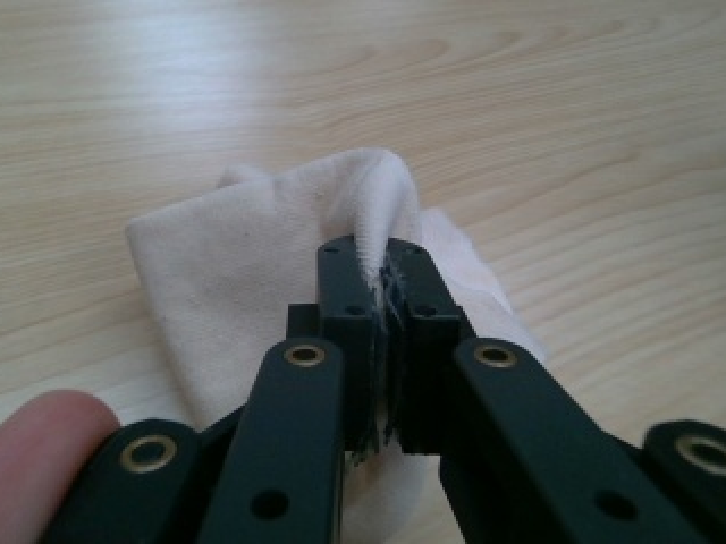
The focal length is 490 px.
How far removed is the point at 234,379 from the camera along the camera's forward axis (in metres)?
0.11

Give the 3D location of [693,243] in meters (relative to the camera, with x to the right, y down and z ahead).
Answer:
(0.132, -0.011, 0.208)

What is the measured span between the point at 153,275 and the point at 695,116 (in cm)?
28.0

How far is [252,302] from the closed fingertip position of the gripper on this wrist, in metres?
0.03

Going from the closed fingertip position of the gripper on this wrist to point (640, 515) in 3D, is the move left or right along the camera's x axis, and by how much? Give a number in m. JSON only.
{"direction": "right", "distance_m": 0.027}

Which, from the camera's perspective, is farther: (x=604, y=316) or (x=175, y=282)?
(x=604, y=316)

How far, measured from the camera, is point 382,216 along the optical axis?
0.356ft

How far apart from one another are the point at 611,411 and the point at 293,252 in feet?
0.35

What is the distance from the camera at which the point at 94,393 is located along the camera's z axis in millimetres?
118

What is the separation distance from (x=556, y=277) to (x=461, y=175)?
2.08 inches

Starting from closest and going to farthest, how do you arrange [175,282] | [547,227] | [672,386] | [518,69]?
1. [175,282]
2. [672,386]
3. [547,227]
4. [518,69]

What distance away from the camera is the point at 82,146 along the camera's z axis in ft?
0.52

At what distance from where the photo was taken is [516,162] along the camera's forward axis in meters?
0.21

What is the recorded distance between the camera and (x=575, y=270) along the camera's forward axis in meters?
0.18

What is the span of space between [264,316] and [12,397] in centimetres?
6.5

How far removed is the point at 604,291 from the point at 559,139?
80 mm

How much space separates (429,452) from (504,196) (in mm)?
135

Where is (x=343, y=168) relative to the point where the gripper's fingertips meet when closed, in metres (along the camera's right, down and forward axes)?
(-0.004, -0.033, 0.007)

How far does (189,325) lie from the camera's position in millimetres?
114

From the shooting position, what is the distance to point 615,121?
0.25 metres

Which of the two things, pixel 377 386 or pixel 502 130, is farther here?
pixel 502 130

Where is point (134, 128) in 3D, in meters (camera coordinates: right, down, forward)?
(-0.082, -0.052, 0.170)

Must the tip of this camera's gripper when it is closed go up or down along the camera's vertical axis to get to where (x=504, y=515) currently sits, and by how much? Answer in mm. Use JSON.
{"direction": "down", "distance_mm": 23}

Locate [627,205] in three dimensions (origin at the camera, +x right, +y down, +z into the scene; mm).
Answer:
(108, -28, 213)

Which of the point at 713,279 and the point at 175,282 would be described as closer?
the point at 175,282

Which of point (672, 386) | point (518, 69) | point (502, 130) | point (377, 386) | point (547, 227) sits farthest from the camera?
point (518, 69)

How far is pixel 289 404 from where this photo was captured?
0.06 metres
